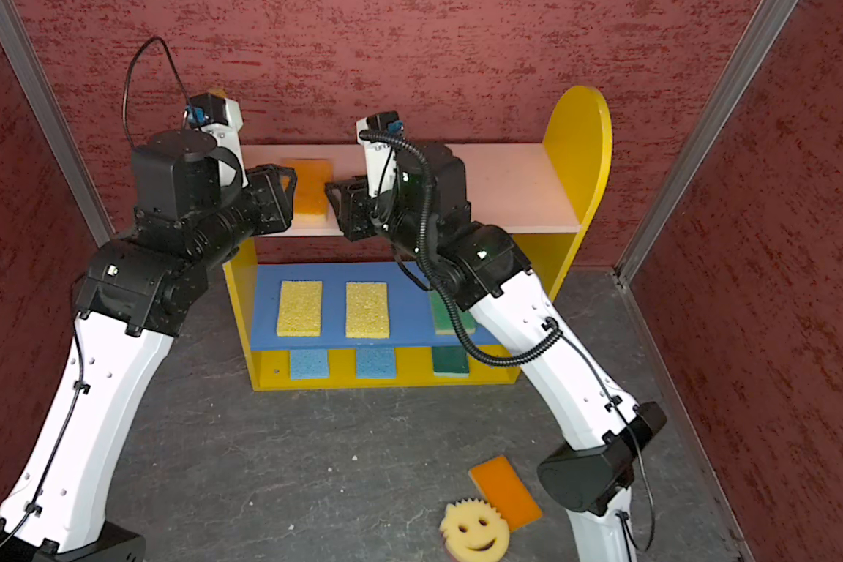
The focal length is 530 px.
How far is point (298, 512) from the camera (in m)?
0.877
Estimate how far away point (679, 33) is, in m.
0.871
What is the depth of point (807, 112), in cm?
79.0
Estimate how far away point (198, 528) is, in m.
0.862
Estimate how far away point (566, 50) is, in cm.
88.7
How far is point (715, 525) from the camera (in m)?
0.874
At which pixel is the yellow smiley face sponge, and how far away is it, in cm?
(473, 533), 82.5 cm
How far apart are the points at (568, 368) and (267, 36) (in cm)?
70.8
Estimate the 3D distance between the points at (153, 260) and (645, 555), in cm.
85.9
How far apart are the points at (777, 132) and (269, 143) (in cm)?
84.7
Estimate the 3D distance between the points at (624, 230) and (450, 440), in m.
0.649
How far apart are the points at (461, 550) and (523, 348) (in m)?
0.419
